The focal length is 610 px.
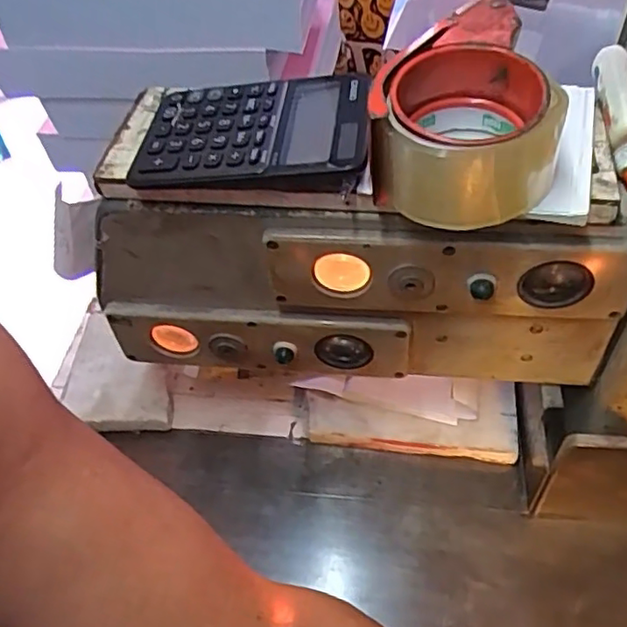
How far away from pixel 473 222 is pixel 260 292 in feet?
0.56

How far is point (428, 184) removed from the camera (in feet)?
1.02

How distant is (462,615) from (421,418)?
16.6cm

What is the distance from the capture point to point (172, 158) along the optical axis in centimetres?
37.3

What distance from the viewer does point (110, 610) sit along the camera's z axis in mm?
234

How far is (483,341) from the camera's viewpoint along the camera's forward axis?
0.46 m

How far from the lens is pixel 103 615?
0.23 meters

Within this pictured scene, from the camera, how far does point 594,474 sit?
0.46 m

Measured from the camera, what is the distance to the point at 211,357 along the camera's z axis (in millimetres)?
497

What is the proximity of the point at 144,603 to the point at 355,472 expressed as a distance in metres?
0.34

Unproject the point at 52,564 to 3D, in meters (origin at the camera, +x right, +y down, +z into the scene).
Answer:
(-0.097, 0.093, 0.228)

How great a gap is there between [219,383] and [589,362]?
13.72 inches

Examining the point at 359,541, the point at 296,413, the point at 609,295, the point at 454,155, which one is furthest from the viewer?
the point at 296,413

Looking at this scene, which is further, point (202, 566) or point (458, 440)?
point (458, 440)

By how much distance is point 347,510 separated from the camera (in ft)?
1.77

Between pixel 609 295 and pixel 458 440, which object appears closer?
pixel 609 295

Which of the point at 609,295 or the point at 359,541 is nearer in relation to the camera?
the point at 609,295

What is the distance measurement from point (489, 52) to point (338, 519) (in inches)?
15.22

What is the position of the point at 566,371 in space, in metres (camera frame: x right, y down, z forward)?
(0.194, 0.045, 0.472)

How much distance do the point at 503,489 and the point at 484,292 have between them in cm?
23.4

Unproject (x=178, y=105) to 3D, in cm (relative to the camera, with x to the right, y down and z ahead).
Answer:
(-9.1, -14.0, 41.2)

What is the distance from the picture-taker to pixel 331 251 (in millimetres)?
391

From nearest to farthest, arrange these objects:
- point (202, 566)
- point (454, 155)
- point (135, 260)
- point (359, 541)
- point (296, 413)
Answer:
point (202, 566) → point (454, 155) → point (135, 260) → point (359, 541) → point (296, 413)
